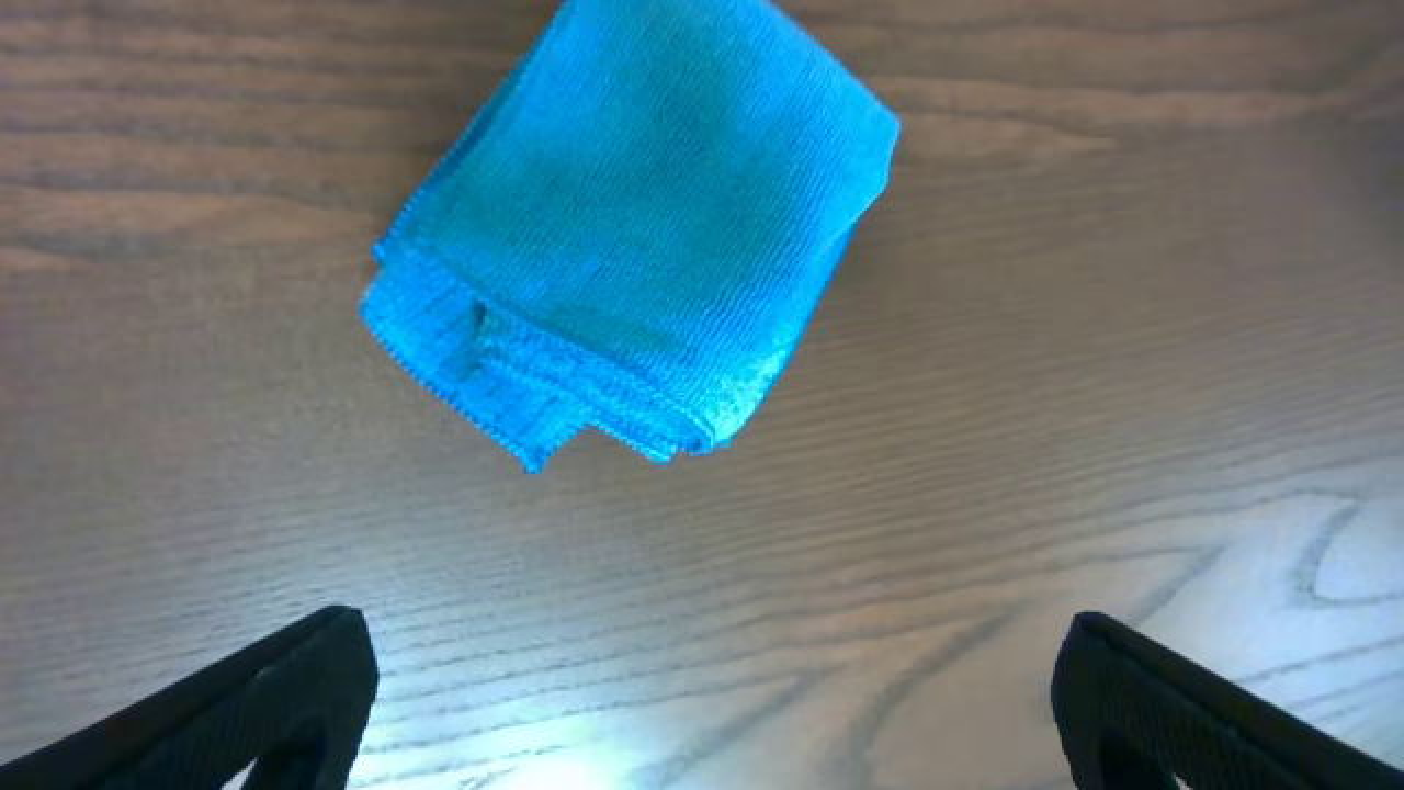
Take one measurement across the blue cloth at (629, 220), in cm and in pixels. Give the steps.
True span ≈ 10.7 cm
Opposite edges: (485, 108), (790, 347)
Span in the image = sqrt((790 - 485)^2 + (347 - 108)^2) = 387 px
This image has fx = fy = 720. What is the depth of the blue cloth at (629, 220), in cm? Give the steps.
Distance from the camera = focal length * true span / span in the image = 720 * 10.7 / 387 = 19.9 cm
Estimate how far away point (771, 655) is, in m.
0.26
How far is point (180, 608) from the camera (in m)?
0.21
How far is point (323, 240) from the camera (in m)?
0.22
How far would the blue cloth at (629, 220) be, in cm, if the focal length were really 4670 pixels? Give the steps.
Distance from the camera = focal length * true span / span in the image = 4670 * 10.7 / 387 = 129.1 cm
